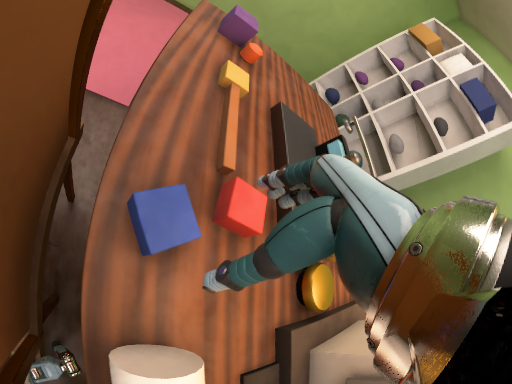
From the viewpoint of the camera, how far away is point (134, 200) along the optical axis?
0.142 metres

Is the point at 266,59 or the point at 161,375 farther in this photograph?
the point at 266,59

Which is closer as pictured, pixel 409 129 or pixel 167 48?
pixel 167 48

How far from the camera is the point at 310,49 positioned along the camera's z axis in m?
2.127

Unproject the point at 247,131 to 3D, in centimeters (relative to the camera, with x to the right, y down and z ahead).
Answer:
(-1.3, -9.5, 31.8)

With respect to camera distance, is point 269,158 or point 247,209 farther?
point 269,158

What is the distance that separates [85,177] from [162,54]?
750mm

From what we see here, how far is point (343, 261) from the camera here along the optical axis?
0.066 meters

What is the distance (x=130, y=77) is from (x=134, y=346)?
1.297 meters

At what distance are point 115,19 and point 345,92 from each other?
2.212m

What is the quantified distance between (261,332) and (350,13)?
9.168 feet

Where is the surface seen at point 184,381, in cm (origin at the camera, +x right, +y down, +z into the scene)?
(-4.3, 11.3, 8.4)

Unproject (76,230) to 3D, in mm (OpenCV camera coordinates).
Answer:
(-705, 151, 601)

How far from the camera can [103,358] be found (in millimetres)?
97

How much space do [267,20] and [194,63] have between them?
2297 mm

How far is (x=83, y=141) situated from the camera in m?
0.701

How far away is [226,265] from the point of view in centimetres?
11.0

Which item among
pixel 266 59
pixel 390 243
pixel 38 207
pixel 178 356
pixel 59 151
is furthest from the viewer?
pixel 266 59

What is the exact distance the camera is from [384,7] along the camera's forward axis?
4.589 feet

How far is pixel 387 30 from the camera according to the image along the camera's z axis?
1.670m

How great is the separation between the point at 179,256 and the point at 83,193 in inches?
31.53

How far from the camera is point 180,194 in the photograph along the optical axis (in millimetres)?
172

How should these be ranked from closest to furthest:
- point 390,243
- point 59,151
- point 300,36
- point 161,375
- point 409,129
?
point 390,243, point 161,375, point 59,151, point 409,129, point 300,36
